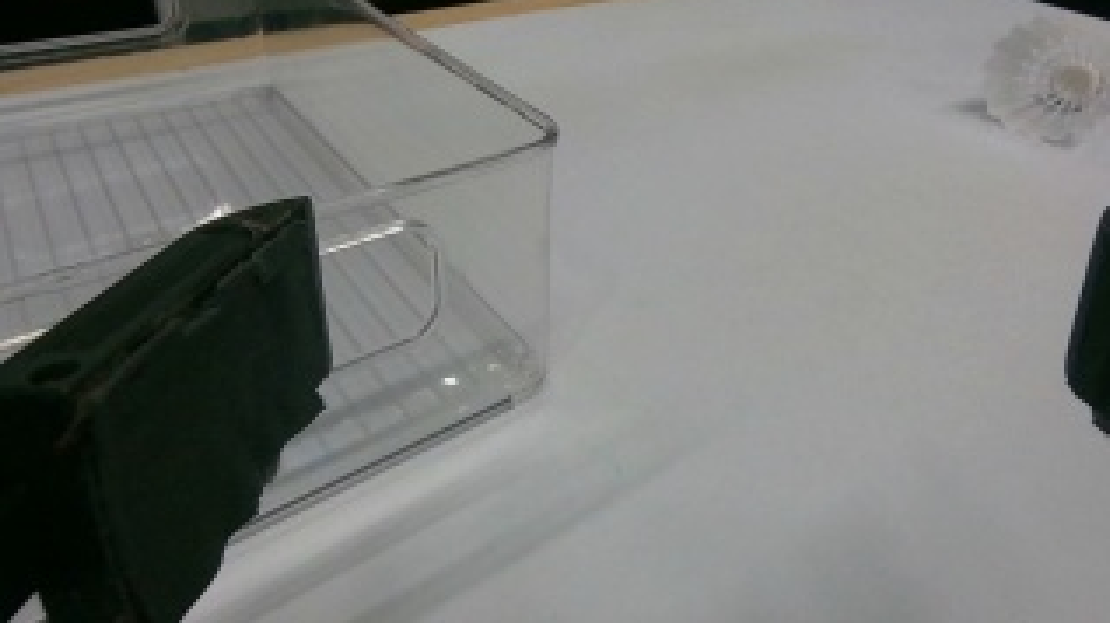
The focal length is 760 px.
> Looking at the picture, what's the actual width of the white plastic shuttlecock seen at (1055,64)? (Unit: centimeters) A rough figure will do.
My estimate is 6 centimeters.
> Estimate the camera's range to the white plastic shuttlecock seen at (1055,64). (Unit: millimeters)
394 millimeters, roughly.
